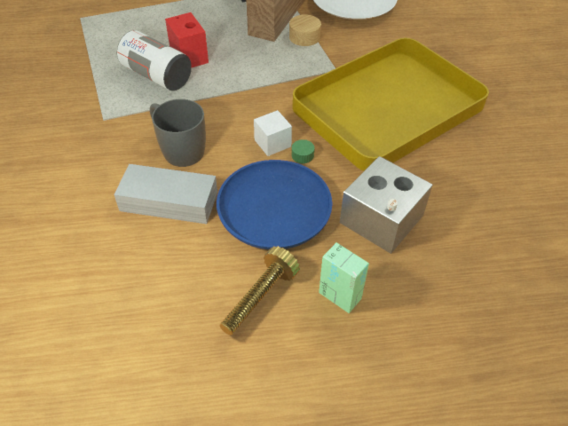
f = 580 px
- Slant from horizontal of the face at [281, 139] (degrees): 90
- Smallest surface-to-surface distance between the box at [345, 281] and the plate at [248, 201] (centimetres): 5.9
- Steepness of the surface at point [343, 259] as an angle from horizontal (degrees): 0
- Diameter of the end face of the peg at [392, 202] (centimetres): 1.2
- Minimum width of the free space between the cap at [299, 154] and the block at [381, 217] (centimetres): 10.6
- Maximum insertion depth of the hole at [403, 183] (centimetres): 2.2
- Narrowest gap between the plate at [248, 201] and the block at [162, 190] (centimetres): 0.7
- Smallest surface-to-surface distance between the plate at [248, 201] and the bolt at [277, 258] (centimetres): 0.9
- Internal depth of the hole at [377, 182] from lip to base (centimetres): 1.6
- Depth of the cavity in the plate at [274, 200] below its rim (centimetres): 1.6
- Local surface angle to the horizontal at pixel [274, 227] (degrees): 0
